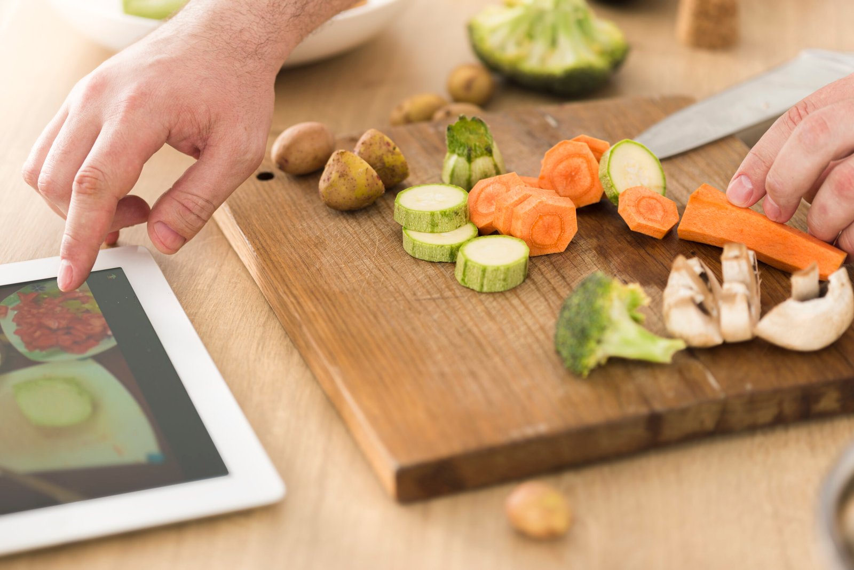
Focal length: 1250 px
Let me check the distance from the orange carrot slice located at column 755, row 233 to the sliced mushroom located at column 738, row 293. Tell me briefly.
It comes to 8.6 cm.
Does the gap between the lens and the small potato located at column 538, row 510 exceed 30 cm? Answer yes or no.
Yes
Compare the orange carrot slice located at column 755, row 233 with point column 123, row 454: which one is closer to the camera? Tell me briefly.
Point column 123, row 454 is nearer.
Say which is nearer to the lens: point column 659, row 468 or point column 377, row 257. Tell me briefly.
That's point column 659, row 468.
